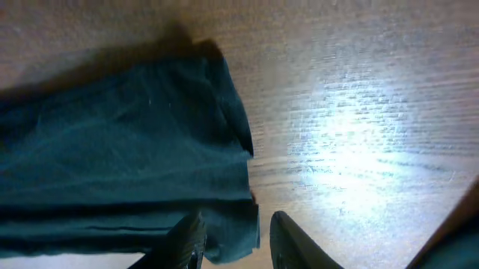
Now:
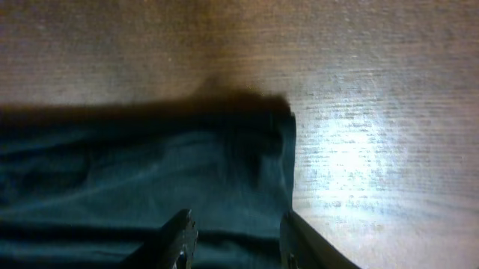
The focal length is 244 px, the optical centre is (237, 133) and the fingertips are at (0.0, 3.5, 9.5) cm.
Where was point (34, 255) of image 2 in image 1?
[41, 233]
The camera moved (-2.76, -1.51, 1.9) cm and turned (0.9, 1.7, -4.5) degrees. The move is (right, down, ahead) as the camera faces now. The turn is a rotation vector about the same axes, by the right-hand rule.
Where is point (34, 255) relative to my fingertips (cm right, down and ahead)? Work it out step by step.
Match in image 1: (41, 233)
Lens distortion: small
Without the rotation = (41, 233) rotated by (-0.9, -1.7, 4.5) degrees = (20, 224)
Shift in y = 224 - 255 = -31 px
Pixels from centre = 224 - 133 = 91 px
Depth = (focal length * move down - pixels from centre * move ahead) / shift = (244 * (-1.51) - 91 * 1.9) / (-31) = (-368.44 - 172.9) / (-31) = -541.34 / (-31) = 17.5 cm
Right of the camera ≈ -14.8 cm
Down from the camera ≈ 8.8 cm
From the fingertips = (right, down, depth) - fingertips = (-14.8, 8.8, 17.5) - (0.0, 3.5, 9.5) = (-14.8, 5.3, 8.0) cm
If I closed now, would that point be between the fingertips? no
